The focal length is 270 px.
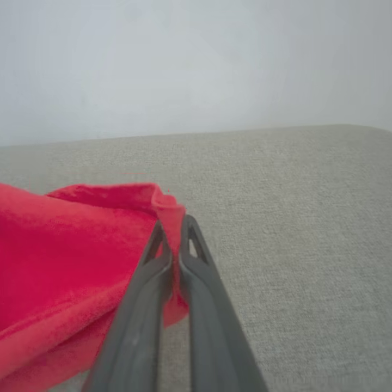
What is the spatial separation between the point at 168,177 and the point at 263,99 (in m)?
0.292

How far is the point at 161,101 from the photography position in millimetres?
461

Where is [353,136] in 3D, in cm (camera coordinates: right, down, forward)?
(19.4, -7.3, 33.5)

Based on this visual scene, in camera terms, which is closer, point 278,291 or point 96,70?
point 278,291

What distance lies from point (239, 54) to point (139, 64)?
0.157 m

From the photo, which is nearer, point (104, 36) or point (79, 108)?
point (104, 36)

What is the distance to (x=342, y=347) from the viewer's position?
0.456 ft

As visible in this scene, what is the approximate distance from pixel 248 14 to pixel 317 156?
9.79 inches

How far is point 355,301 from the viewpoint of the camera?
159 mm

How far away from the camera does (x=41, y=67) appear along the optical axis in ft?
1.372

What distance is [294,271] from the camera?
17.5 centimetres

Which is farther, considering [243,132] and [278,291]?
[243,132]

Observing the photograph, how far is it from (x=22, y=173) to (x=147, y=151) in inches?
5.35

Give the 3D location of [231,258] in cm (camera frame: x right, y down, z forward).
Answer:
(2.5, 4.4, 18.3)

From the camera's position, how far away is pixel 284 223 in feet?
0.688

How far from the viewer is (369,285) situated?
6.61 inches

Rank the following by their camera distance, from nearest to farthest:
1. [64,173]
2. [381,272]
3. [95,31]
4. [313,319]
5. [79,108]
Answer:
[313,319] < [381,272] < [64,173] < [95,31] < [79,108]

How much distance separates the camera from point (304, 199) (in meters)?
0.232

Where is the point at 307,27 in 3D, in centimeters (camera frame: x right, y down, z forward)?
(16.6, -25.0, 41.0)

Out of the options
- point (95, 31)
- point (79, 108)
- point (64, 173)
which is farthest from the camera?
point (79, 108)

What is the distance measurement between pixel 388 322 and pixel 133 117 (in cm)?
44.8

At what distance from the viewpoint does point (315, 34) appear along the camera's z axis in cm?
41.6

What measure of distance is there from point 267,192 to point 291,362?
141mm
